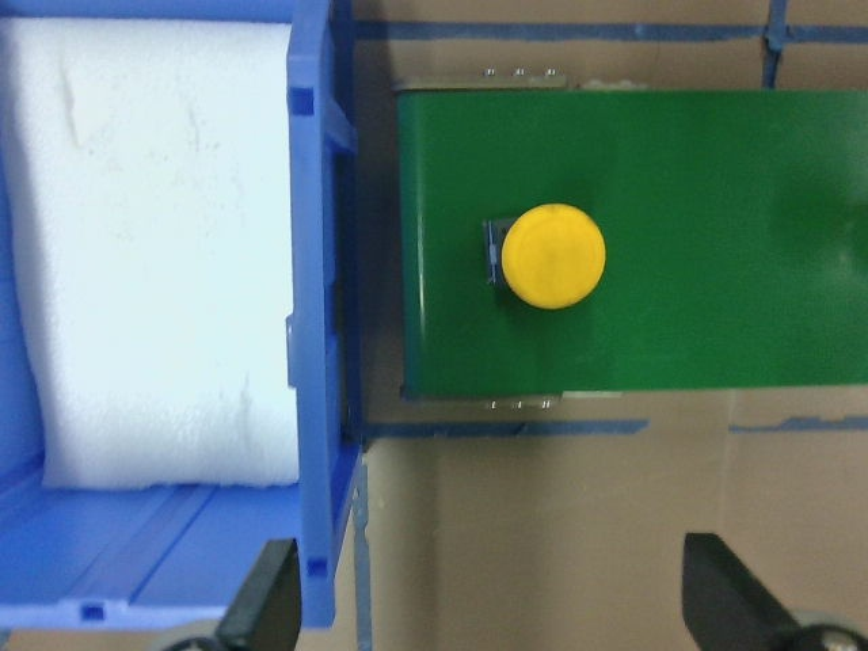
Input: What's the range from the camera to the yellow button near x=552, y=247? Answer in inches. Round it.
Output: In this image, the depth of the yellow button near x=552, y=247 is roughly 11 in.
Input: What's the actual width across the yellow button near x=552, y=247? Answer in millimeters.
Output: In reality, the yellow button near x=552, y=247 is 44 mm wide.
